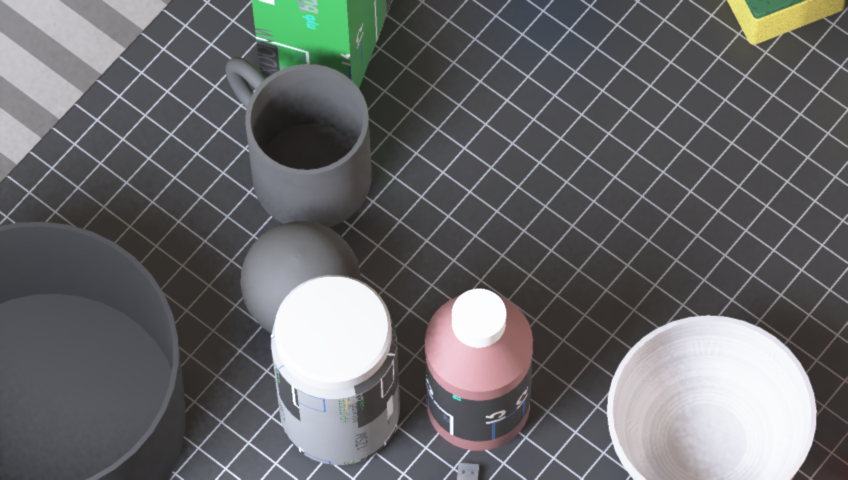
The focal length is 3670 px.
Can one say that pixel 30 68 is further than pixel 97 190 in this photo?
Yes

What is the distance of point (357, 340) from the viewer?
2.045 m

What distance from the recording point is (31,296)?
2195 mm

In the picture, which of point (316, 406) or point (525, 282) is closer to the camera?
point (316, 406)

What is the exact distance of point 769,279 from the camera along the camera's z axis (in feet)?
7.214

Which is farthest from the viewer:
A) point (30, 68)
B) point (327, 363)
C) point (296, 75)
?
point (30, 68)

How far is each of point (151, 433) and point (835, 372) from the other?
41.4 centimetres

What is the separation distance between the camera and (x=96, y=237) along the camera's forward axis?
2111 mm

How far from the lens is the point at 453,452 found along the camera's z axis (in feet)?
7.070

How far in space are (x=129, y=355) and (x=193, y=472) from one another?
8.3 cm

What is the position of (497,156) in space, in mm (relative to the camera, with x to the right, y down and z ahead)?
(45, -51, 2235)

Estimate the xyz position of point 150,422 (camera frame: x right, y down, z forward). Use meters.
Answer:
(-0.161, 0.108, 2.161)

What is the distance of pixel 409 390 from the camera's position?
7.125 feet

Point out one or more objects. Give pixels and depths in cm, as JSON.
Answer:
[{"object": "mug", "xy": [305, 141], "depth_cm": 223.6}, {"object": "jar", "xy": [336, 370], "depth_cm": 203.8}]

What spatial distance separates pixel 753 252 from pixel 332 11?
0.295 meters

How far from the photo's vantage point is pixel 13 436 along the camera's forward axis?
2.158 m

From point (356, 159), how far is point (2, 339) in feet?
0.780

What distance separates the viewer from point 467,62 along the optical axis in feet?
7.420
